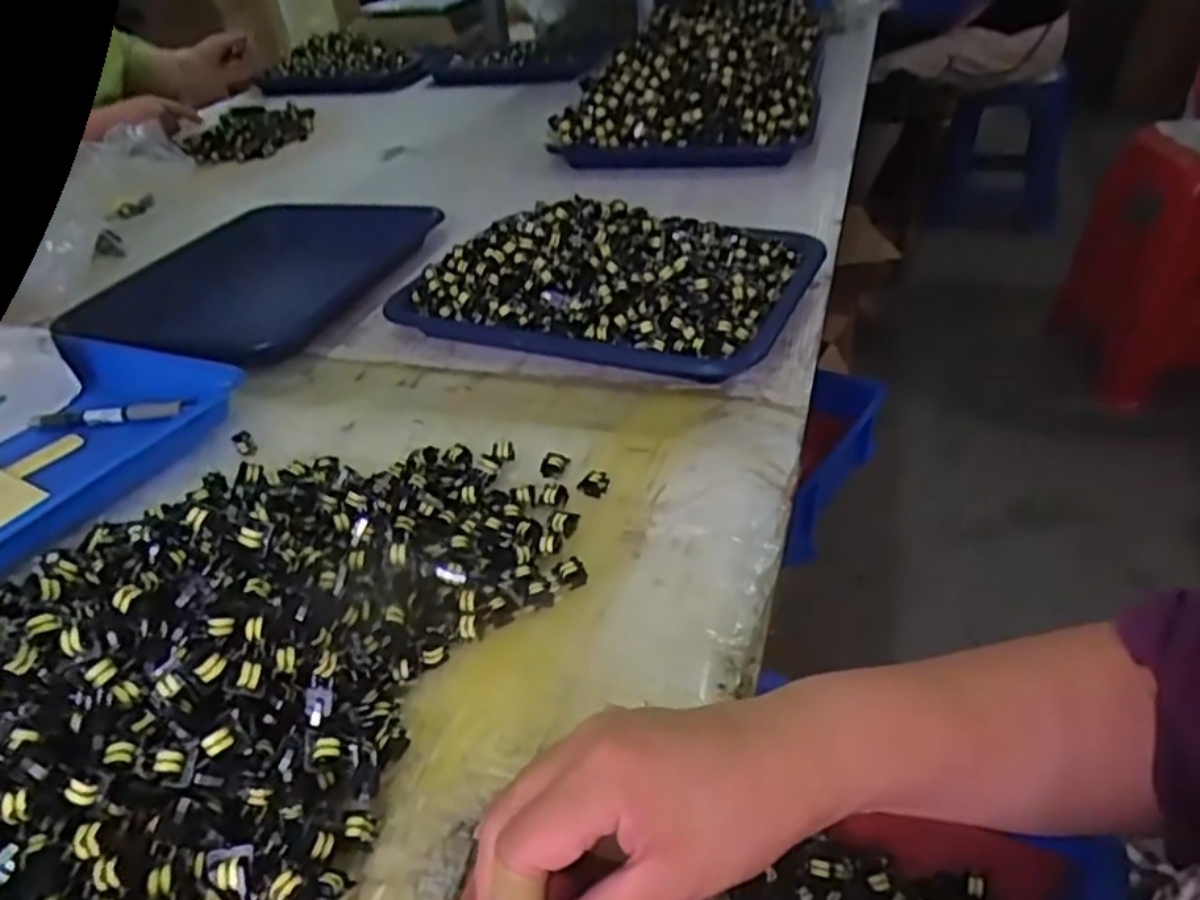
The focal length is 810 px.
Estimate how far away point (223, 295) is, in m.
0.802
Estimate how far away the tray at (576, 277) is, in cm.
70.4
